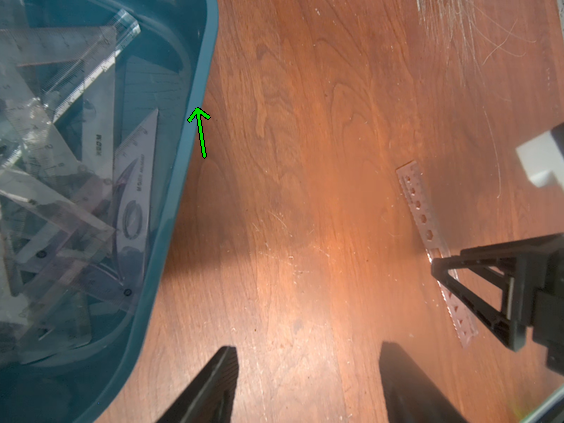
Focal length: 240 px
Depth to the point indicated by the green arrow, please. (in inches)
4.7 inches
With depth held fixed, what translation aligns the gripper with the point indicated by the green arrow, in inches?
Left: 2.3 inches and up: 3.1 inches
